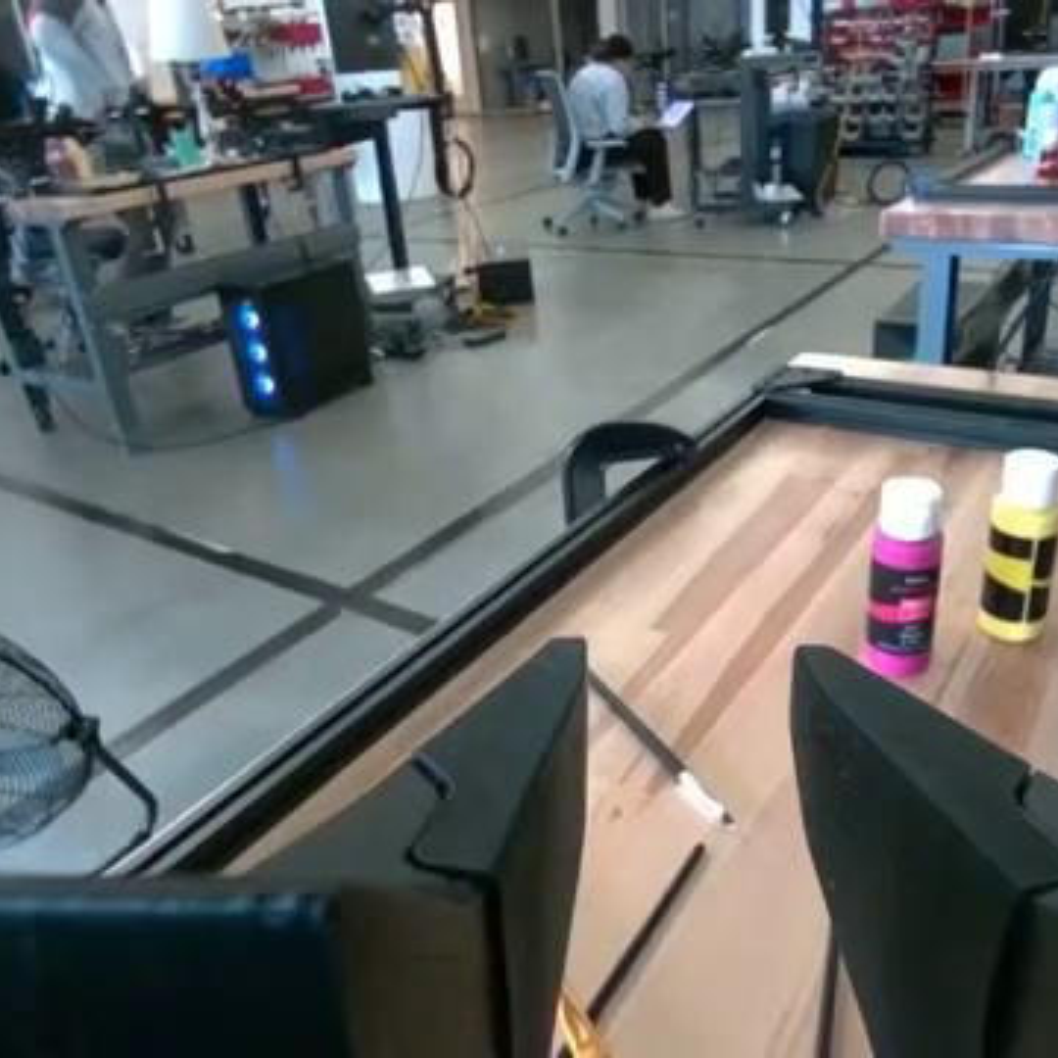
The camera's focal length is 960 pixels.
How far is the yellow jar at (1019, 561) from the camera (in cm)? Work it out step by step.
Real span ≈ 10.4 cm
Edges: (1010, 642), (1033, 447)
Span in pixels = √((1033 - 1010)² + (642 - 447)²) = 196 px
Distance from the camera = focal length × real span / span in pixels = 960 × 10.4 / 196 = 50.9 cm
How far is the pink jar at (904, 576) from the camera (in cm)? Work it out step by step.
Real span ≈ 3.3 cm
Edges: (868, 574), (938, 579)
Span in pixels = √((938 - 868)² + (579 - 574)²) = 70 px
Distance from the camera = focal length × real span / span in pixels = 960 × 3.3 / 70 = 45.3 cm
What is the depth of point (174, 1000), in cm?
3.5
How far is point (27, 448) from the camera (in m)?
3.37
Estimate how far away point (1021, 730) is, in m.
0.44
